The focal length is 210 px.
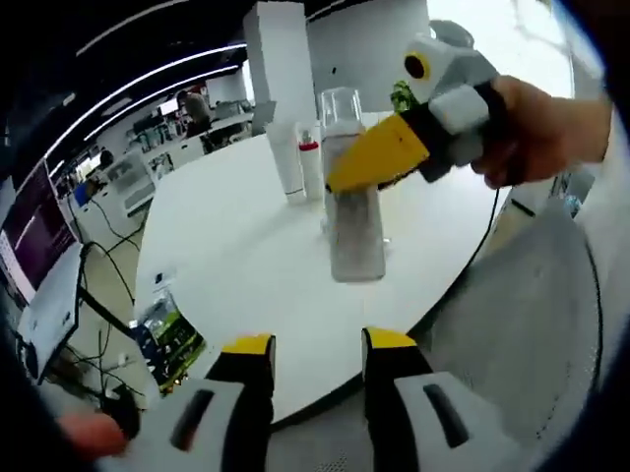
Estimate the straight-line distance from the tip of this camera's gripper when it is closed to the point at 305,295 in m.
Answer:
0.163

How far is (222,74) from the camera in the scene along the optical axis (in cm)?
377.5

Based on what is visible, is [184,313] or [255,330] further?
[184,313]

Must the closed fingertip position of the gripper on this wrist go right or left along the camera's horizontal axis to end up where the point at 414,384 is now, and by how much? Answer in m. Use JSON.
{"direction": "right", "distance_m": 0.038}

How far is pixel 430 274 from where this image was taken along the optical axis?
11.04 inches

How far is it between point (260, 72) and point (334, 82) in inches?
48.47

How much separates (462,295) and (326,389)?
0.745ft

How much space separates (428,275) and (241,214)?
0.401 metres

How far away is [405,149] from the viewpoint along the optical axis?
0.270ft

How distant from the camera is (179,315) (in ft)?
0.865

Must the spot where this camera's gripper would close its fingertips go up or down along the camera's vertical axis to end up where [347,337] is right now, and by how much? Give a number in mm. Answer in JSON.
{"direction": "down", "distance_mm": 73}

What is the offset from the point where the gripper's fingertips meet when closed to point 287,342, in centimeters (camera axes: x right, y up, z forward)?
(-3.5, -8.1, 10.8)

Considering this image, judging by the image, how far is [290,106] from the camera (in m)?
2.522

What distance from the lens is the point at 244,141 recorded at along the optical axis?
3.405ft

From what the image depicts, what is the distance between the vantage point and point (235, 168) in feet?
2.299

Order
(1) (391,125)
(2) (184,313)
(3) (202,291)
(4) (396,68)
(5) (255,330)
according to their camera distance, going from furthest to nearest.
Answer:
(4) (396,68) > (3) (202,291) > (2) (184,313) > (5) (255,330) > (1) (391,125)

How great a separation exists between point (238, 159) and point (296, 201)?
50.1cm

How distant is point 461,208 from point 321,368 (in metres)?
0.429

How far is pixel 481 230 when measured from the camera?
0.332 metres

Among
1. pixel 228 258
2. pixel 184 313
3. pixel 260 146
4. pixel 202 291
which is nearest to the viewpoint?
pixel 184 313

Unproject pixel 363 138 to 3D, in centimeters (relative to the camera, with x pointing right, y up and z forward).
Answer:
(2.1, 4.5, 8.7)

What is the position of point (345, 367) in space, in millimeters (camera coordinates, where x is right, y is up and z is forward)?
(30, -149, 202)

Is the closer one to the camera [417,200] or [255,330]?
[255,330]

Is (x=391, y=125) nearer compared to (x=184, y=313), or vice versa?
(x=391, y=125)

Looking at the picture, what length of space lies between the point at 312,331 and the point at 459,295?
217 mm

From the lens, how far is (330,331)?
0.239 m

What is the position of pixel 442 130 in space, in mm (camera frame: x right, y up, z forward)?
(62, 53, 80)
